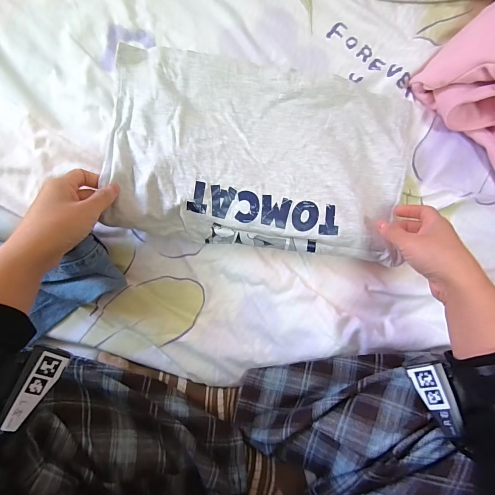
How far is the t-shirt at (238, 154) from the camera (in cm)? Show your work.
Opposite edges: (109, 138), (405, 176)
Physical size ≈ 38.8 cm
Apparent size = sqrt((405 - 109)^2 + (176 - 138)^2) = 298 px
Focal length ≈ 320 px
Distance from the camera = focal length * physical size / apparent size = 320 * 38.8 / 298 = 41.7 cm
